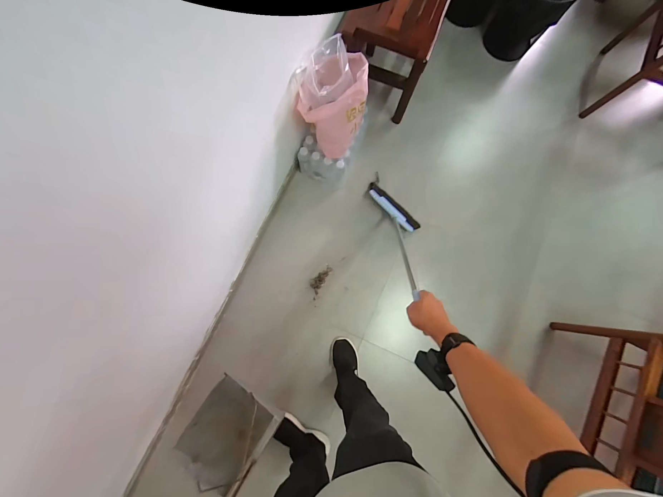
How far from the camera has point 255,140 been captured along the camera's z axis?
886mm

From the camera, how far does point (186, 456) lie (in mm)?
834

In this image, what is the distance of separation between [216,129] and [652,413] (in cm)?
142.8

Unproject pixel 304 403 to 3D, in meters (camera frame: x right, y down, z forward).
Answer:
(-0.112, 0.635, 1.140)

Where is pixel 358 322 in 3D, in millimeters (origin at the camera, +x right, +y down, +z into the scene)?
(119, 327, 1234)

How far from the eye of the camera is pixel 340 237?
1.265m

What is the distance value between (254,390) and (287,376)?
138 millimetres

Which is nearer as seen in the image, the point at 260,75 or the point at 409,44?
the point at 260,75

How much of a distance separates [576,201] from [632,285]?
1.478 feet

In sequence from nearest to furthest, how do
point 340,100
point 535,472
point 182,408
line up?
point 535,472 → point 340,100 → point 182,408

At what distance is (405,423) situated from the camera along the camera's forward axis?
105.9cm

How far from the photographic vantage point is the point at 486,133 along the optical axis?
1338 millimetres

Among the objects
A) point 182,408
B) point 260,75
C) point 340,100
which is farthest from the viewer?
point 182,408

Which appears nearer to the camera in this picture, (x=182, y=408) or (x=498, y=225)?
(x=182, y=408)

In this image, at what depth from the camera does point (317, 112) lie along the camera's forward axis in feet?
3.182

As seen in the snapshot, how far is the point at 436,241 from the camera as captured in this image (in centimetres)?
135.4

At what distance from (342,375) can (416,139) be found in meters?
1.141

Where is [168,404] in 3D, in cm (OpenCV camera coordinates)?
(-60.8, 58.2, 103.9)

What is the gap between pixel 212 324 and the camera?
3.698 feet

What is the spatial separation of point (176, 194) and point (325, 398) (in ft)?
3.096

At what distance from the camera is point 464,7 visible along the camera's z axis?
4.768 ft

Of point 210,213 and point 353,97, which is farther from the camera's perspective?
point 353,97

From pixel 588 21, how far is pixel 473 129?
943 millimetres
